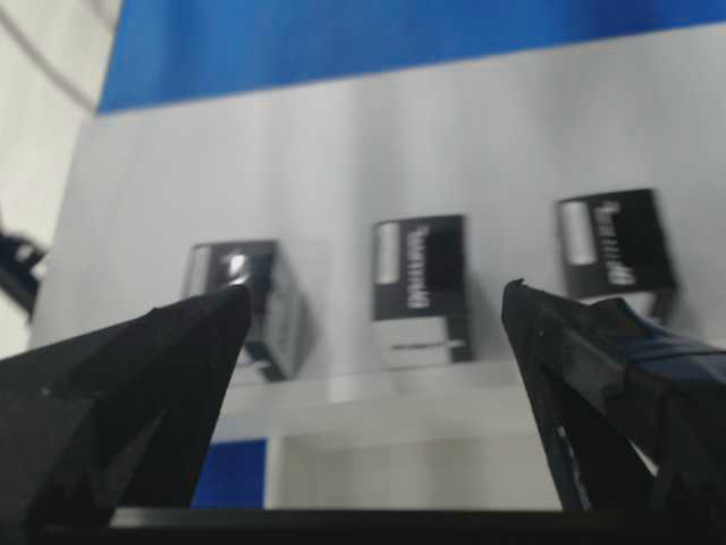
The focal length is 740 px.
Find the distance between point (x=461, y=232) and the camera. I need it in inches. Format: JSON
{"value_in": 14.3}
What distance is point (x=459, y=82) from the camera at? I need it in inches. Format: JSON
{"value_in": 19.2}
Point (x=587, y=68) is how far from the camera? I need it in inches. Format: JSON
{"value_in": 18.6}
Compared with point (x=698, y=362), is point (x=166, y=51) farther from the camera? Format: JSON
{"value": true}
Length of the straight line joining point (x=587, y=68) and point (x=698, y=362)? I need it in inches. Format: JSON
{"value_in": 16.3}
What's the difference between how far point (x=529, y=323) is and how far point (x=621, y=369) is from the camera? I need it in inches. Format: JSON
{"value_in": 1.5}
